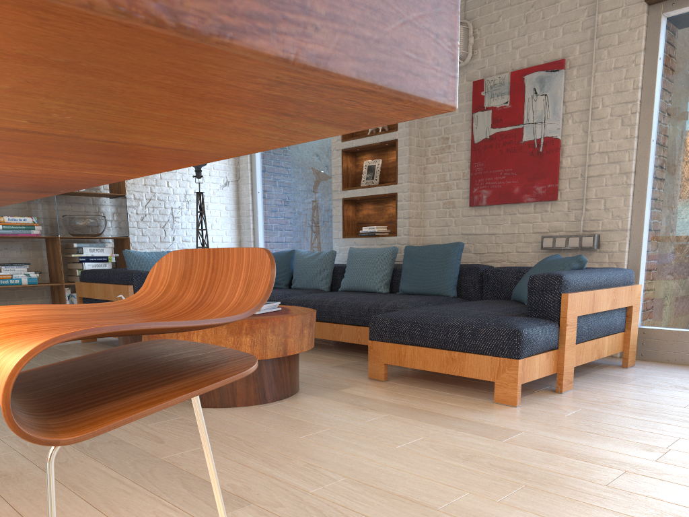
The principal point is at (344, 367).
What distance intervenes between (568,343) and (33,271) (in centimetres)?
464

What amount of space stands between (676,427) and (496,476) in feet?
3.51

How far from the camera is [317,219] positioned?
20.5ft

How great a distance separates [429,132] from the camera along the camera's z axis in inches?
196

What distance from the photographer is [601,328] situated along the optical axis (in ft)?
11.3

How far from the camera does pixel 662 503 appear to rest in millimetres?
1780

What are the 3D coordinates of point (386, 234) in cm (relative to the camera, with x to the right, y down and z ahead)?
(39, -122, 537)

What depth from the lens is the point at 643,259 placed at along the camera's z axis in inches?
158

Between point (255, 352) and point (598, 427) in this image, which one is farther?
point (255, 352)

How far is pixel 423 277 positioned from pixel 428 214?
925mm

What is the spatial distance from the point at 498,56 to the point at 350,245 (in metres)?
1.99

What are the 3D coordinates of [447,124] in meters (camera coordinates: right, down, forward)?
(0.85, -2.01, 4.86)

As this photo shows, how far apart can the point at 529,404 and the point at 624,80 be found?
2.46m

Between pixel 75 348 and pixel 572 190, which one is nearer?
pixel 572 190

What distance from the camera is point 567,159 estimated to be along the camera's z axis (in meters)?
4.20

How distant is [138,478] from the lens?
6.65ft

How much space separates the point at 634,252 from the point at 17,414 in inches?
165

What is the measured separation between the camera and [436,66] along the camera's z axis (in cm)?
36

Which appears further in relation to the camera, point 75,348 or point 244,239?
point 244,239

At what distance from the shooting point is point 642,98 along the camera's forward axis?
12.6 feet

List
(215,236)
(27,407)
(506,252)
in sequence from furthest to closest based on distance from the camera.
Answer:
1. (215,236)
2. (506,252)
3. (27,407)

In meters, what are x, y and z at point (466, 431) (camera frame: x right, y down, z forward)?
(0.52, 0.27, 2.52)

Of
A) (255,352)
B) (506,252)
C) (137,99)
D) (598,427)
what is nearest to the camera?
(137,99)
